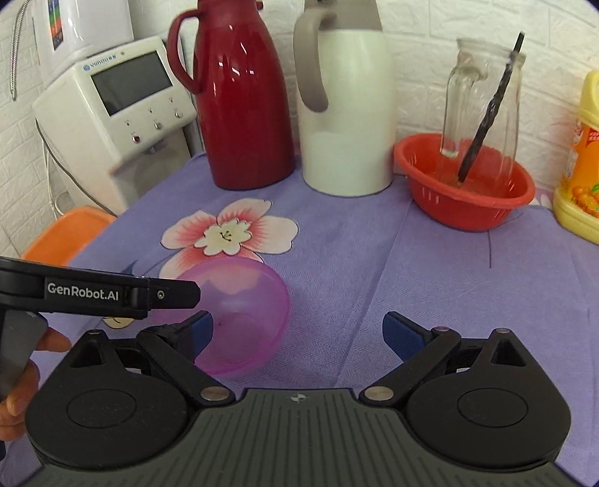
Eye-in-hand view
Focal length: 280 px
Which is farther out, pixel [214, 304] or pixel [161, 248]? That would be pixel [161, 248].
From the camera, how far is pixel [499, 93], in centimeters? The depth is 19.9 cm.
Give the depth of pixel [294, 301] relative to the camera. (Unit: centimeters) I'd say 23.4 cm.
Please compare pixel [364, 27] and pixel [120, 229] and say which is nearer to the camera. That would be pixel [364, 27].
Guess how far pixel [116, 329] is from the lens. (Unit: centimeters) The depth is 21.8 cm.
